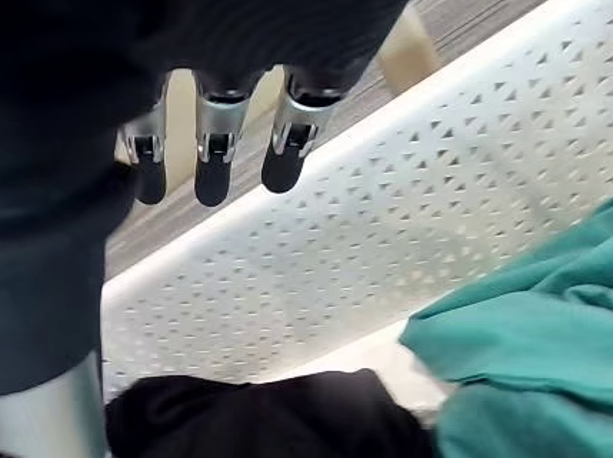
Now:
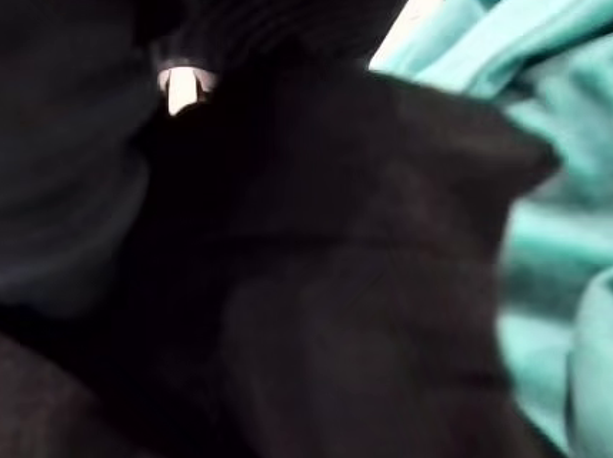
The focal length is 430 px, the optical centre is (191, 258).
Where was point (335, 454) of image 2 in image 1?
out of view
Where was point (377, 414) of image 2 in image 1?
out of view
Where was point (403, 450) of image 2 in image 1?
out of view
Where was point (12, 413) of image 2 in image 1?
out of view
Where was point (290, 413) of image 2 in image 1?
out of view
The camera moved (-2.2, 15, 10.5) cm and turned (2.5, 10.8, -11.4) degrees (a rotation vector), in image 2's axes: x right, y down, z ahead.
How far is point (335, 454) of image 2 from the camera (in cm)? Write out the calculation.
In image 1: out of view, so can't triangulate
Estimated depth ≈ 6.2 cm
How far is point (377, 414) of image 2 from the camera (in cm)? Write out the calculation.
In image 1: out of view, so can't triangulate
Estimated depth ≈ 6.3 cm
